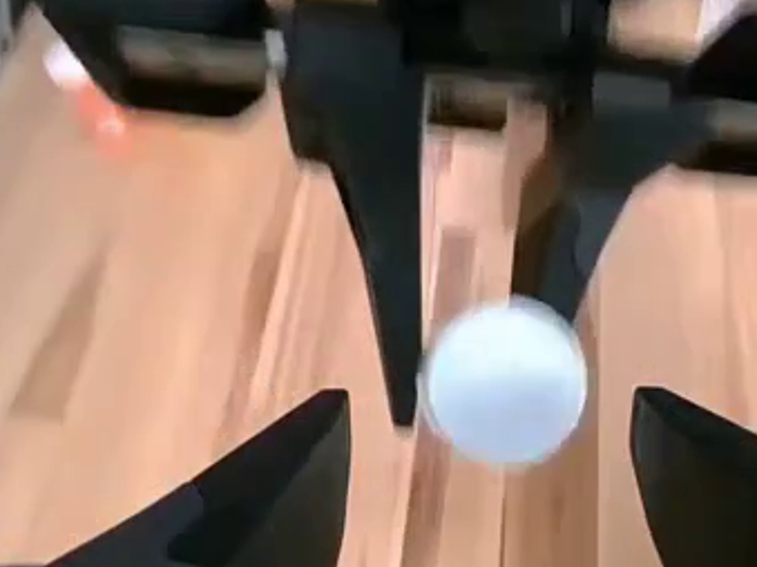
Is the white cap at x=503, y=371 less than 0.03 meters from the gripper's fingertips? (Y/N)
Y.

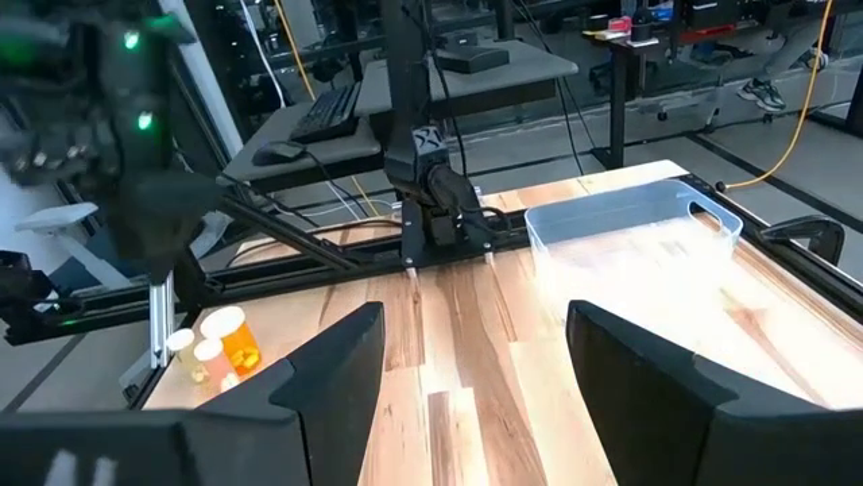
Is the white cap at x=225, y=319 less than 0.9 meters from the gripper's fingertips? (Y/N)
Y.

